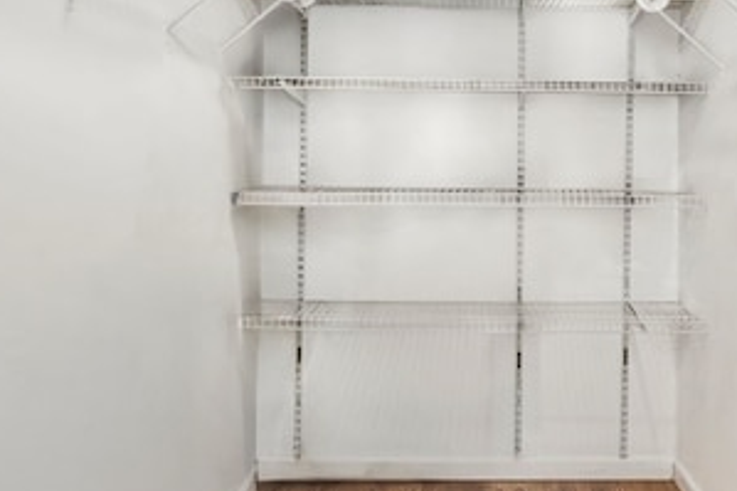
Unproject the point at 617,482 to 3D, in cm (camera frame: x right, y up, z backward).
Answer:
(101, -94, -260)

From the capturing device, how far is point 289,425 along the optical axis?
9.17ft

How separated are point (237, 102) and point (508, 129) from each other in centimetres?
100

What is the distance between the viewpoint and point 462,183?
260cm

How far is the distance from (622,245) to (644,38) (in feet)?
2.68

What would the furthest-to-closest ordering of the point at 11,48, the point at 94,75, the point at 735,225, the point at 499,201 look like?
the point at 499,201
the point at 735,225
the point at 94,75
the point at 11,48

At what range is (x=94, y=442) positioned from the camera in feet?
5.32

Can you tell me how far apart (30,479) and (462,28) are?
2002mm

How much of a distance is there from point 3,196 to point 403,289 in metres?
1.61

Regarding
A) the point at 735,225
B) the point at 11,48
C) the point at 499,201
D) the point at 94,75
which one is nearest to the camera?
the point at 11,48

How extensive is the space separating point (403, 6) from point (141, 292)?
1.48 metres

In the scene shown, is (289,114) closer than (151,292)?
No

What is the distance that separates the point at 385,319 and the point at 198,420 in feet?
2.35

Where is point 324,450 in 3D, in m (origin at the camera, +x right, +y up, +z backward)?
(-0.15, -0.81, -2.78)

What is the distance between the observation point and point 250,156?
2628mm

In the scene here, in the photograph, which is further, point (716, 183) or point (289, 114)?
point (289, 114)

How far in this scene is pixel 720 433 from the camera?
212cm

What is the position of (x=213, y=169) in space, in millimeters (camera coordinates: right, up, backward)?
(-471, 248, -2265)

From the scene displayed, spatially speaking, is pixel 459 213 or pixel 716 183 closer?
pixel 716 183

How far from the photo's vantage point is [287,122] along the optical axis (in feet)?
8.85

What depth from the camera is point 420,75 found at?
261 cm

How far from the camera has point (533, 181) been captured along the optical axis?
2.56m

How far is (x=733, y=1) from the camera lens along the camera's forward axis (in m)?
1.91
